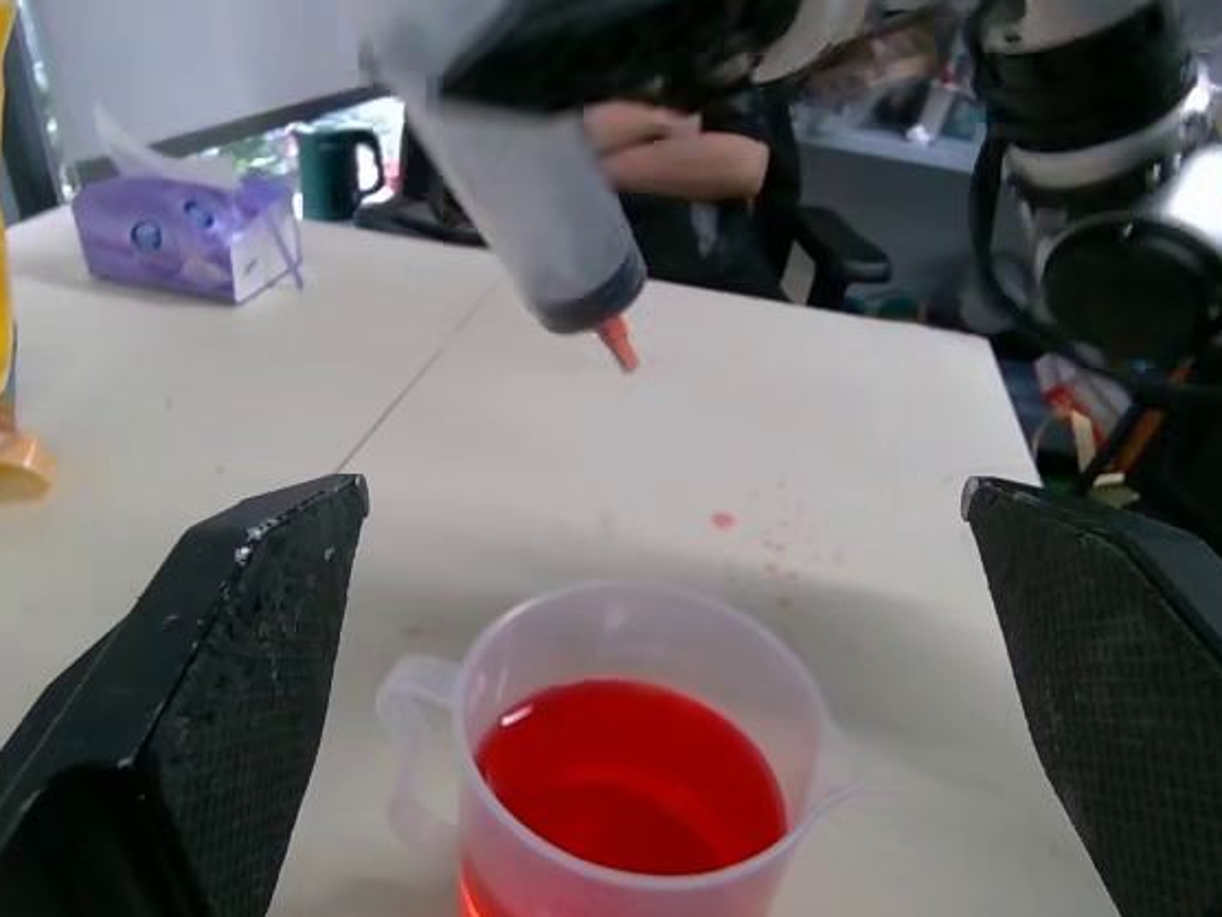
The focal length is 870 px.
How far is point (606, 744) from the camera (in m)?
0.246
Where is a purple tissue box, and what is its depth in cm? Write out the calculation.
Location: (152, 231)
Opposite edges: (79, 236), (298, 241)
Size in the image = √((298 - 79)² + (241 - 236)²) = 219 px
Real size ≈ 14.8 cm
Depth = focal length · real size / size in the image = 870 · 14.8 / 219 = 58.8 cm
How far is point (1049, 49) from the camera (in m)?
0.273
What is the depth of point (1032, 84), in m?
0.283
